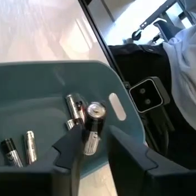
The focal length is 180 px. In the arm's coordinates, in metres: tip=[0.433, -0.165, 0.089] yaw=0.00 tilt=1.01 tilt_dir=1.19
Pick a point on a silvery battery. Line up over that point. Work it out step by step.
Silvery battery: at (91, 128)
Where the gripper would land: (36, 164)
Gap right in the picture ≈ -0.009 m (measured in the arm's xy plane; from this camera angle, the point appears right of the landing spot)
Gap up in the picture ≈ -0.004 m
Picture right, in the arm's axes = (cos(yaw), sin(yaw)) = (cos(0.00), sin(0.00)) = (1.000, 0.000)
Picture up, in the arm's axes = (-sin(yaw), cos(yaw)) = (0.000, 1.000)
Move = gap right * picture right + gap up * picture up = -0.009 * (1.000, 0.000) + (-0.004) * (0.000, 1.000) = (-0.009, -0.004) m
Goal = tip + move = (0.433, -0.165) + (-0.009, -0.004) = (0.424, -0.169) m
Distance to move = sqrt((-0.009)^2 + (-0.004)^2) = 0.010 m
Lined up already (within 0.02 m)? 0.010 < 0.02, so yes
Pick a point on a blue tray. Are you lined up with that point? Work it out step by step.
Blue tray: at (43, 116)
Where the gripper would land: (36, 164)
Gap right in the picture ≈ 0.001 m
Gap up in the picture ≈ 0.051 m
Picture right, in the arm's axes = (cos(yaw), sin(yaw)) = (cos(0.00), sin(0.00)) = (1.000, 0.000)
Picture up, in the arm's axes = (-sin(yaw), cos(yaw)) = (0.000, 1.000)
Move = gap right * picture right + gap up * picture up = 0.001 * (1.000, 0.000) + 0.051 * (0.000, 1.000) = (0.001, 0.051) m
Goal = tip + move = (0.433, -0.165) + (0.001, 0.051) = (0.434, -0.114) m
Distance to move = sqrt(0.001^2 + 0.051^2) = 0.051 m
Lined up (within 0.02 m)? 0.051 >= 0.02, so no
